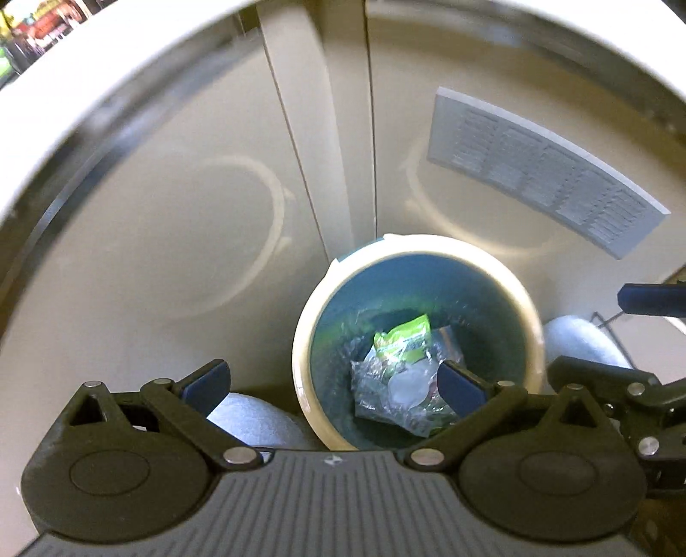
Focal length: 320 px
Prompt: Compute the depth of the cream-rimmed blue bin near 300,338 in camera coordinates. Give it in mm. Return JSON.
Response: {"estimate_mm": 358}

Prompt: Would the green packet near 403,338 be more than 1000 millimetres from the camera in this shot? Return JSON.
Response: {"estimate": false}

Prompt: Report the point-to-point distance between the spot at 169,163 and the cream-rimmed blue bin near 300,338. Give it in mm. Return JSON.
Response: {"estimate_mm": 242}

Prompt: Any idea how far the spot at 120,414 is from the spot at 531,256? Give it in mm. Return JSON.
Response: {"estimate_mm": 385}

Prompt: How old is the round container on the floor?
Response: I can't tell its age from the photo.

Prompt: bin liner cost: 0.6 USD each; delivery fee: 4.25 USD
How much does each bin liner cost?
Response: 0.6 USD

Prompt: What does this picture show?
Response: It shows a robotic gripper above a round bin holding some discarded packaging, set in the corner of pale panels.

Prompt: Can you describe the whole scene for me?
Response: The camera looks down past a dark gripper with several jointed fingers toward a round bin with a pale rim and a bluish inside. Some clear crumpled plastic and a green wrapper lie in the bin. Pale panels meet in a corner behind it, and a grey label with rows of print is stuck on the right-hand panel.

